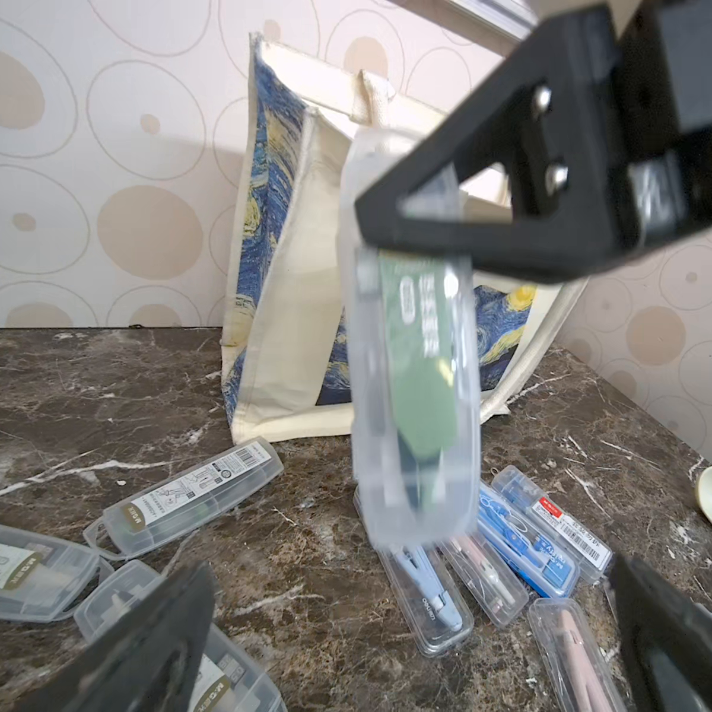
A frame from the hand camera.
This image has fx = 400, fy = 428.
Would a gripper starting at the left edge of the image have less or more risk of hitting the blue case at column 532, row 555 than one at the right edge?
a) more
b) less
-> b) less
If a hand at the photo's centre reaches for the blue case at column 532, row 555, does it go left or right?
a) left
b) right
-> b) right
